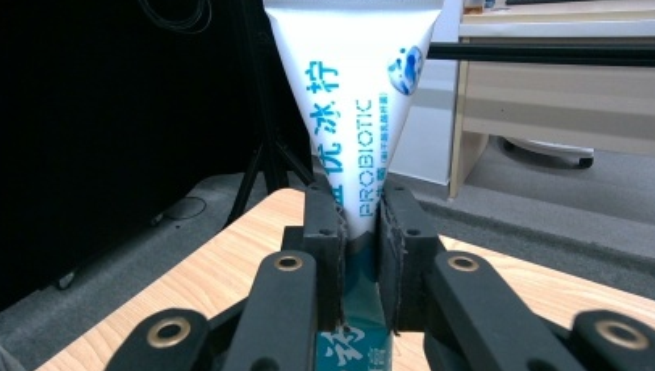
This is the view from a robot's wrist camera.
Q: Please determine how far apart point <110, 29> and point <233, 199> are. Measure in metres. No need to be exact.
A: 0.9 metres
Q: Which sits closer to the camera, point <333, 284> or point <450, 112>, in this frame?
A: Point <333, 284>
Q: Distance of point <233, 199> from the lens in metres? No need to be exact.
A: 1.8 metres
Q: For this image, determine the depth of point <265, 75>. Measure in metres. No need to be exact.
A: 1.4 metres
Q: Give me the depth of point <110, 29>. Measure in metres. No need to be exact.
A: 1.2 metres
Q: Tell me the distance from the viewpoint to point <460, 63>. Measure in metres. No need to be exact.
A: 1.2 metres
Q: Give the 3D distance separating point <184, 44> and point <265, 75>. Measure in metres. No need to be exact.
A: 0.3 metres
